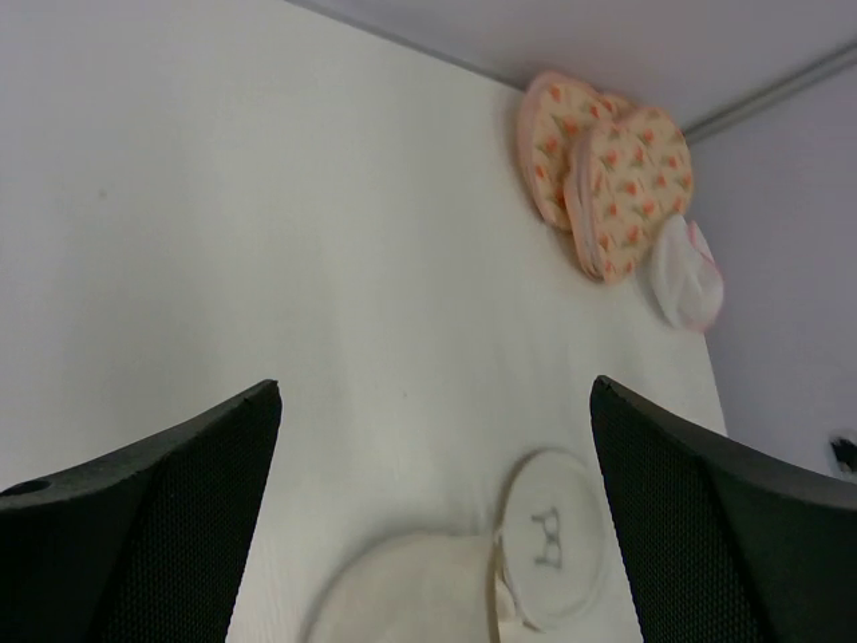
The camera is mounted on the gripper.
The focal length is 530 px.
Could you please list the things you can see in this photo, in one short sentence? Two black gripper fingers, two patterned peach fabric items, a small crumpled white item, and some pale rounded items lie in view on or over a white surface.
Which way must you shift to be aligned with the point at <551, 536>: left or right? Right.
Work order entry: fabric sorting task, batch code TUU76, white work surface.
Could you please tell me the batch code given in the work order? The batch code is TUU76.
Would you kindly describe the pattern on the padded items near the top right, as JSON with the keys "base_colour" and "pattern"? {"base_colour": "peach", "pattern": "repeated small orange motifs with green touches"}
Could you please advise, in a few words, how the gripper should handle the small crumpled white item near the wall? Pinch it gently from above.
